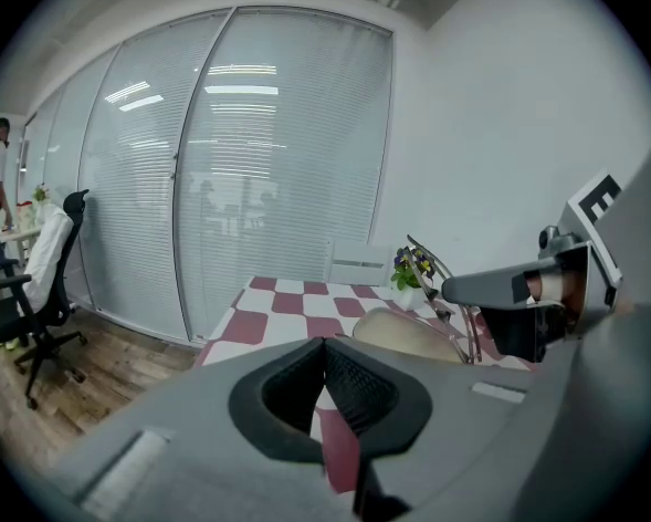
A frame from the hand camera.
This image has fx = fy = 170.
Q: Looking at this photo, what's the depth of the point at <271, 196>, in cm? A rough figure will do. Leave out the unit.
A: 74
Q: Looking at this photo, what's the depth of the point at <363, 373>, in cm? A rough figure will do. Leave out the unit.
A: 7
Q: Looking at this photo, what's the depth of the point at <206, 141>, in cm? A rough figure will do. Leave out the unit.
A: 60
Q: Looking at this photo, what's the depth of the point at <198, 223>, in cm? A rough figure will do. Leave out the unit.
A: 72
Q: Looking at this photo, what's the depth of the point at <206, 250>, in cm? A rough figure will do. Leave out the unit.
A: 76
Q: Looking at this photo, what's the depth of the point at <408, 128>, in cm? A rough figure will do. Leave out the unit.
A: 72
